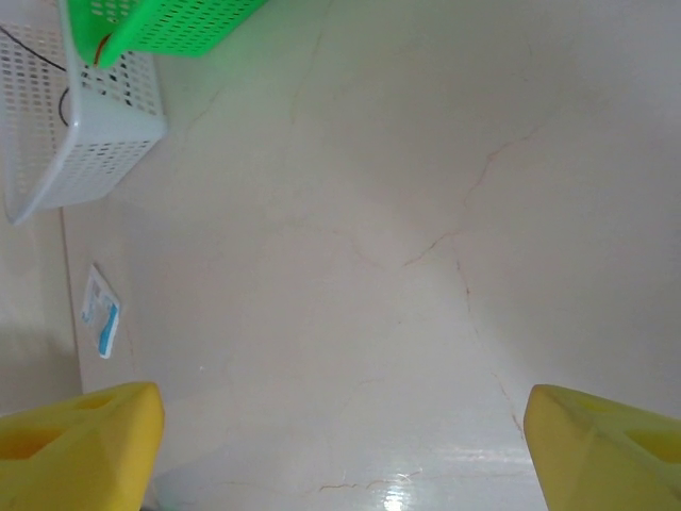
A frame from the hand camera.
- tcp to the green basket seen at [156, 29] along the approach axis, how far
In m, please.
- 0.294 m more.
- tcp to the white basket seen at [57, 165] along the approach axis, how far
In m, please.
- 0.312 m more.
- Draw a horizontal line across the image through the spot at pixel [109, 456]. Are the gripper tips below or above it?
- In the image, the gripper tips are above the spot at pixel [109, 456].
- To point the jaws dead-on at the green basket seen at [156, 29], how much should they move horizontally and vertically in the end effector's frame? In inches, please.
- Shift 5.7 in left and 3.3 in up.
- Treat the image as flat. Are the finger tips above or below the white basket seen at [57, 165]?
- The finger tips appear below the white basket seen at [57, 165] in the image.
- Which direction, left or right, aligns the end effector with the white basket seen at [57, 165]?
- Left, judging by the image.
